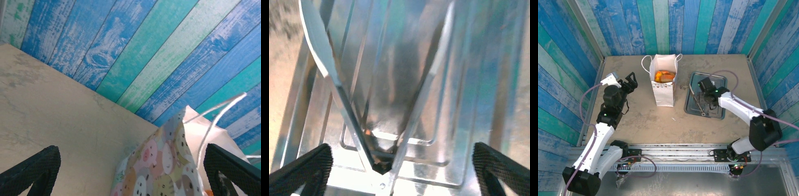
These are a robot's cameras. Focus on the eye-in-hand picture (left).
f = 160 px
(1) How far are you from the bag near (171, 163)? Measure from the fingertips. Measure in inches.
Solution: ~6.6in
